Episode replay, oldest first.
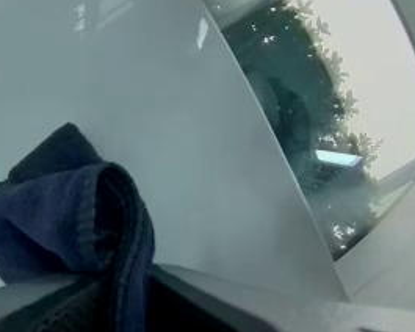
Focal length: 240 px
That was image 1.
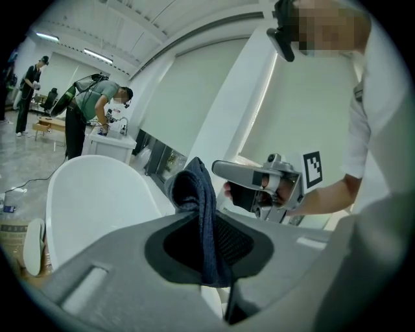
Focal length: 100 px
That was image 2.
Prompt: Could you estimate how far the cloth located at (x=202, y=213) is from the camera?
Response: 9.3 cm

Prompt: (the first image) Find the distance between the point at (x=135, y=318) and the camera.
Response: 8.4 cm

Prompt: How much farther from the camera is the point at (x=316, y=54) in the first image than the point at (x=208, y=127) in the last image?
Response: 15.2 cm

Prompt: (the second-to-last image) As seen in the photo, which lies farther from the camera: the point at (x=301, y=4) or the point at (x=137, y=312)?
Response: the point at (x=301, y=4)

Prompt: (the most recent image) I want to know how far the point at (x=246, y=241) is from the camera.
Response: 5.6 cm

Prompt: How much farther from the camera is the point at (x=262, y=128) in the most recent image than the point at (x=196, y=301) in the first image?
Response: 43.3 cm

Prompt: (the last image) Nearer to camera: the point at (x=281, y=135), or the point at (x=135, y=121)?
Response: the point at (x=281, y=135)

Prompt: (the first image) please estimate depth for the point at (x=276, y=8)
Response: 63.7 cm

